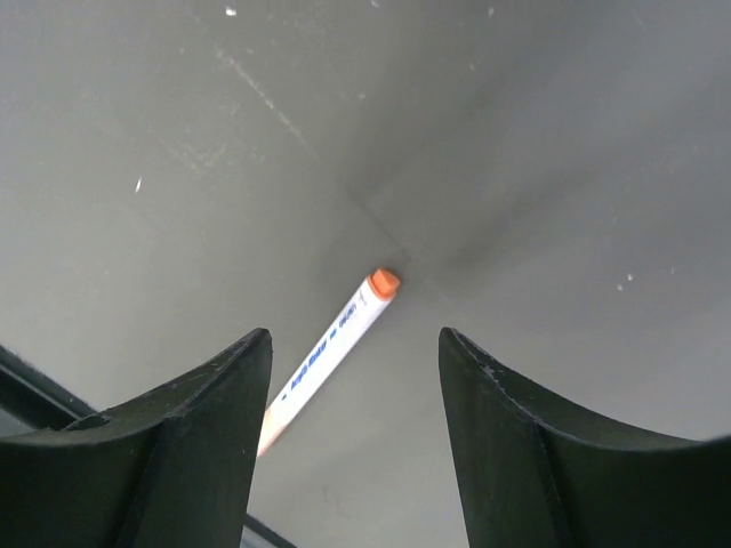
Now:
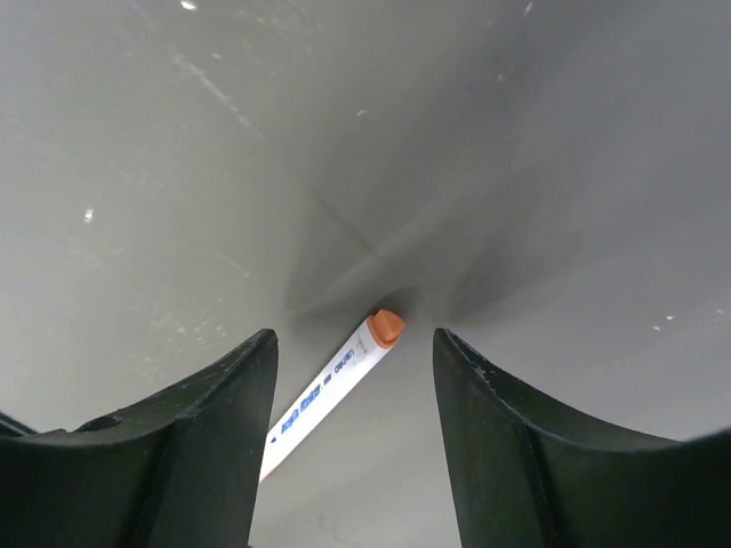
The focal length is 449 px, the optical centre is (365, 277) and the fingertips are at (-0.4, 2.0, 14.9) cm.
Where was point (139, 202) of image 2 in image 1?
[181, 173]
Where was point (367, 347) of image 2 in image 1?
[367, 301]
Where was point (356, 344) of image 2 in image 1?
[358, 299]
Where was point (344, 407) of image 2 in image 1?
[348, 367]
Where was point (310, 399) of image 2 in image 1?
[317, 354]
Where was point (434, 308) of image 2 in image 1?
[426, 267]
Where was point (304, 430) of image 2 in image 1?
[311, 389]
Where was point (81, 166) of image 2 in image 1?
[137, 142]
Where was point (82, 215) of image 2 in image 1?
[134, 185]
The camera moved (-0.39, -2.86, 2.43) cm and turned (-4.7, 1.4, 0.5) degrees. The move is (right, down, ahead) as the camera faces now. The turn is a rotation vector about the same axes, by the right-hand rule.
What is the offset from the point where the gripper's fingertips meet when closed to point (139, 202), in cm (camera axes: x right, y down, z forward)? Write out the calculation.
Match in image 1: (181, 173)
Lens distortion: small
Corrected for the turn = (181, 173) rotated by (4.7, -1.4, -0.5) degrees = (163, 134)
Parallax in y = 134 - 202 = -68 px
Pixels from centre = 134 - 277 = -143 px
Depth = (focal length * move down - pixels from centre * move ahead) / parallax = (449 * (-2.86) - (-143) * 2.43) / (-68) = (-1284.14 - (-347.49)) / (-68) = -936.65 / (-68) = 13.8 cm
Right of the camera = (x - centre x) * depth / focal length = (139 - 365) * 13.8 / 449 = -6.9 cm
Down from the camera = (y - centre y) * depth / focal length = (202 - 277) * 13.8 / 449 = -2.3 cm
From the fingertips = (right, down, depth) - fingertips = (-6.9, -2.3, 13.8) - (-0.4, 2.0, 14.9) = (-6.5, -4.3, -1.1) cm
Between the fingers? no
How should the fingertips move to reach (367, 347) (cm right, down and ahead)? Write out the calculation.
Match in image 1: (367, 301)
Lens distortion: small
Corrected for the turn = (367, 301) rotated by (4.7, -1.4, -0.5) degrees = (356, 264)
Parallax in y = 264 - 347 = -83 px
Pixels from centre = 264 - 277 = -13 px
Depth = (focal length * move down - pixels from centre * move ahead) / parallax = (449 * (-2.86) - (-13) * 2.43) / (-83) = (-1284.14 - (-31.59)) / (-83) = -1252.55 / (-83) = 15.1 cm
Right of the camera = (x - centre x) * depth / focal length = (367 - 365) * 15.1 / 449 = 0.1 cm
Down from the camera = (y - centre y) * depth / focal length = (347 - 277) * 15.1 / 449 = 2.4 cm
From the fingertips = (right, down, depth) - fingertips = (0.1, 2.4, 15.1) - (-0.4, 2.0, 14.9) = (0.5, 0.4, 0.2) cm
Between the fingers? yes
